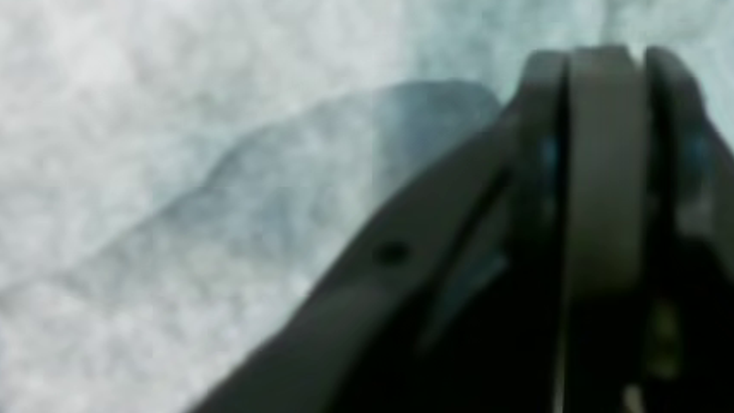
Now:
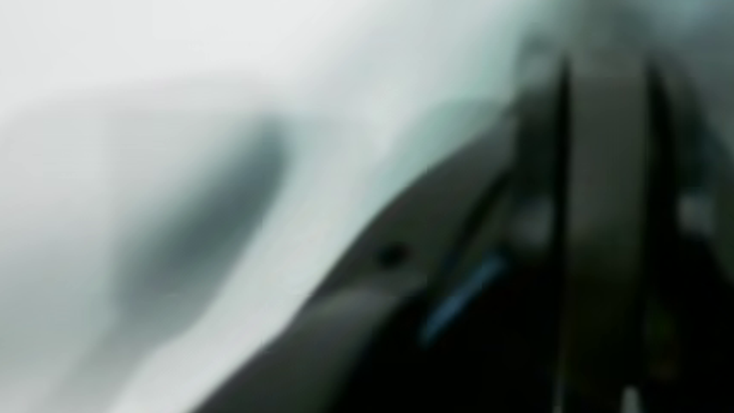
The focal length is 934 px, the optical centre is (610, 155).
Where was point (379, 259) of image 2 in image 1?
on the gripper
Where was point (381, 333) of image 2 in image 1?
on the gripper
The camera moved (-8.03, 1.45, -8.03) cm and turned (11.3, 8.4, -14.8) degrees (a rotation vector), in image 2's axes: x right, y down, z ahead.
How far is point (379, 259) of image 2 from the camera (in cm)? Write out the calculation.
Same point in image 1: it moves with the camera, so can't triangulate
Depth by eye: about 8.8 cm
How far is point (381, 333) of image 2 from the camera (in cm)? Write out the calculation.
Same point in image 1: it moves with the camera, so can't triangulate
Depth by eye: about 7.8 cm
